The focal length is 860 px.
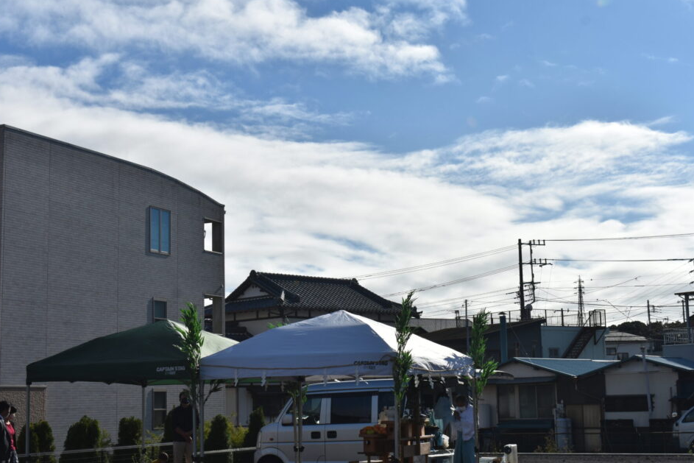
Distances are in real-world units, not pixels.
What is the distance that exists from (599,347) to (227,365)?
42.7 meters

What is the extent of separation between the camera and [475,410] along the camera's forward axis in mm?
13088

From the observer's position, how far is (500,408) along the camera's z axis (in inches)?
1423

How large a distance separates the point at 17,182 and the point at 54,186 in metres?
1.35

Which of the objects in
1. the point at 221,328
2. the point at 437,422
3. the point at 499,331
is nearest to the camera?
the point at 437,422

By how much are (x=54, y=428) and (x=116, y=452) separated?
2919 mm

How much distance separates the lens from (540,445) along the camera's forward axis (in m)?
29.6

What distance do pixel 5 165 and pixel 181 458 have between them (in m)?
11.9

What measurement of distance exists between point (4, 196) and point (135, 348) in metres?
12.0

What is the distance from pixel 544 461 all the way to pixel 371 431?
905cm

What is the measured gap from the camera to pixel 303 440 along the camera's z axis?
52.4ft

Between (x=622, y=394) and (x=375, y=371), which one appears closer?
(x=375, y=371)

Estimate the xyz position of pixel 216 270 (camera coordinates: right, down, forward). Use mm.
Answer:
(-4882, 1454, 31962)

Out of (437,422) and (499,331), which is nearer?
(437,422)

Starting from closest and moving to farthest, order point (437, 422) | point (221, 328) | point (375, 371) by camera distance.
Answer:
point (375, 371), point (437, 422), point (221, 328)

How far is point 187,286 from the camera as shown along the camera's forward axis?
30.2 metres

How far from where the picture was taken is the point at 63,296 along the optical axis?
24933 mm

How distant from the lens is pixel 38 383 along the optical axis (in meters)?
23.8

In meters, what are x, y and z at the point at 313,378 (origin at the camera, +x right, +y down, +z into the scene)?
(-0.58, 2.57, 15.00)

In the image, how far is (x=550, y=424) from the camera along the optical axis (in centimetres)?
3417

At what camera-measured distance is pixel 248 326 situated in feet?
160

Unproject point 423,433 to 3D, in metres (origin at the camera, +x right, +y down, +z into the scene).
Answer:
(1.19, 3.13, 13.31)

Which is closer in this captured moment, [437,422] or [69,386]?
[437,422]
